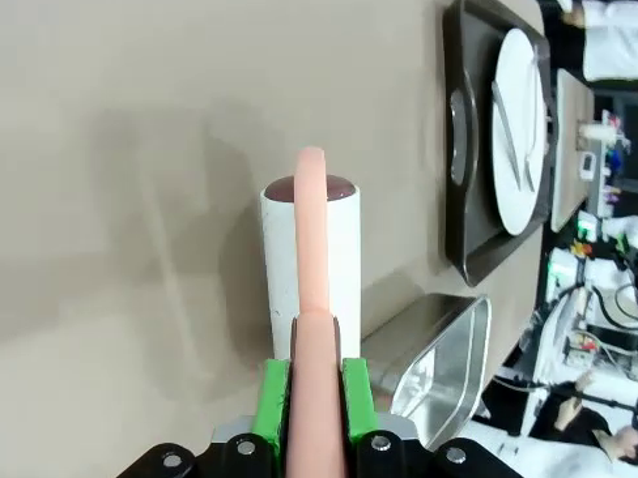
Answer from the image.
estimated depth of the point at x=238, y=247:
23 cm.
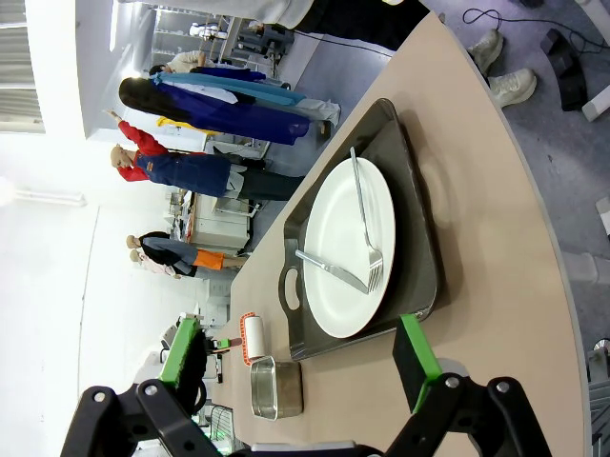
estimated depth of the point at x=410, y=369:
12 cm.
